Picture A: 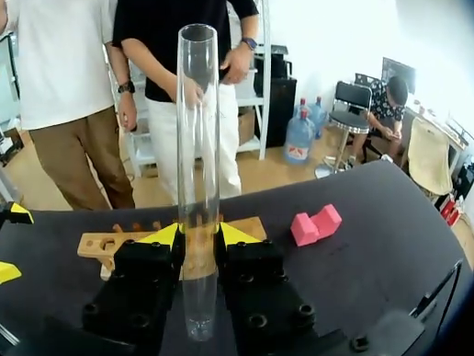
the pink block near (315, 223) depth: 324 mm.
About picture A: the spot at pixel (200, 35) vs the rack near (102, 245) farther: The rack near (102, 245).
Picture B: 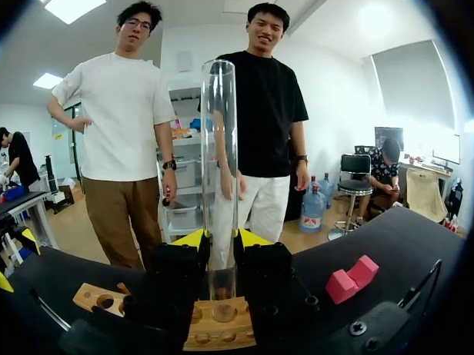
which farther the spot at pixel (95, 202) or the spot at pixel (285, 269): The spot at pixel (95, 202).
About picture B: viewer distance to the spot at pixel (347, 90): 1784 mm.
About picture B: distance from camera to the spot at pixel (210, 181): 97 mm.
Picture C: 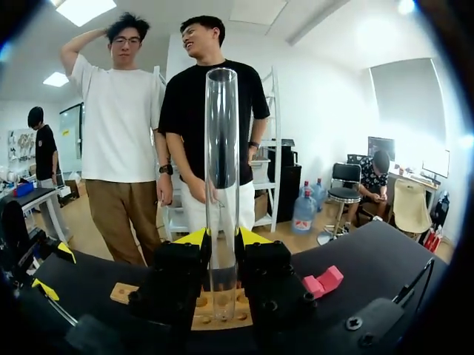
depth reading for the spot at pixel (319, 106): 1827 mm.
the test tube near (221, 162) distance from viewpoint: 91 mm.
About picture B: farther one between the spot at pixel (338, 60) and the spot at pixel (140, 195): The spot at pixel (338, 60).
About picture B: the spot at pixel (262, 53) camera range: 564 mm.
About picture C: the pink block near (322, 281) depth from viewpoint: 212 mm.
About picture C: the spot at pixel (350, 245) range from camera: 313 mm.
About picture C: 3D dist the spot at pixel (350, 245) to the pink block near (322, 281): 196 mm.
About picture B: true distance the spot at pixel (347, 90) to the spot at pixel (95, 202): 2987 mm.
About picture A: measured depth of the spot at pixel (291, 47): 1659 mm.
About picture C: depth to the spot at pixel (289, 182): 1690 mm.
